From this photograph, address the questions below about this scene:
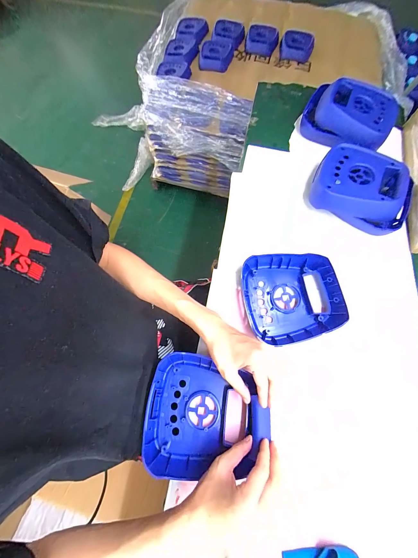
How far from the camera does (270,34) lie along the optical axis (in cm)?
124.8

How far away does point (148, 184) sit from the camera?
4.816 feet

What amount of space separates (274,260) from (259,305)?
0.094 m

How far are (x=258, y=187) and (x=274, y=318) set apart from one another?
0.397 m

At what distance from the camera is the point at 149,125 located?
41.59 inches

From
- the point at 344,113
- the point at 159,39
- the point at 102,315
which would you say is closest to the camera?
the point at 102,315

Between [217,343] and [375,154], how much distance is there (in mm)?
530

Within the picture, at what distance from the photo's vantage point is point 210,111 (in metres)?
1.006

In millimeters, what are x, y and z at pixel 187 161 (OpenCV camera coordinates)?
(-118, -627, 1208)

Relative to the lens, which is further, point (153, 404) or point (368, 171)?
point (368, 171)

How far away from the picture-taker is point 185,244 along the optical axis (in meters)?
1.407

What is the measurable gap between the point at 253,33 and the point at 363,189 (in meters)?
1.391

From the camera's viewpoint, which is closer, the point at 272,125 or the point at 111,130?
the point at 272,125

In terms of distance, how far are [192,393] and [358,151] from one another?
602 mm

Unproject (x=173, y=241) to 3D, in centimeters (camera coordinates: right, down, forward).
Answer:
(-22.2, -23.0, 140.2)

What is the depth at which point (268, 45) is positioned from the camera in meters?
1.327

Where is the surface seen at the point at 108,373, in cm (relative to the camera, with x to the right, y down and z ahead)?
(-13.7, 13.0, 30.9)

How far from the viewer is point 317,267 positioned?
44.3cm

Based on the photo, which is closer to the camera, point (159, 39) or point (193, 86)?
point (193, 86)

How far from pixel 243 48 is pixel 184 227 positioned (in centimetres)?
108.6

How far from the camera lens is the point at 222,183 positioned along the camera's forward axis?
130.5cm

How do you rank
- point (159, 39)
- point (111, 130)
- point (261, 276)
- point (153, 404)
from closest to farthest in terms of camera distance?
point (153, 404), point (261, 276), point (159, 39), point (111, 130)

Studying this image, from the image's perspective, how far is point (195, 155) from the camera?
115.4 cm
